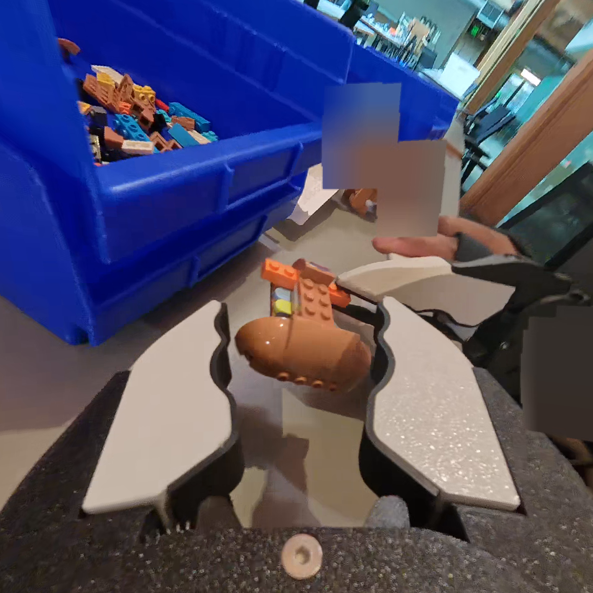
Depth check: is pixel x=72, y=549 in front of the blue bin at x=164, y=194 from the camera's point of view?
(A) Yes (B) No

(A) Yes

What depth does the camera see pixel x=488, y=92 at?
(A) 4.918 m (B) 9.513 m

(A) 4.918 m

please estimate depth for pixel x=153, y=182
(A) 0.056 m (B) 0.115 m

(B) 0.115 m

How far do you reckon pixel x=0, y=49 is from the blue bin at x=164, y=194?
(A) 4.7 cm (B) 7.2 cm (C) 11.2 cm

(A) 4.7 cm

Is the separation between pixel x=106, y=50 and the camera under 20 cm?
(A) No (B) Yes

(A) No

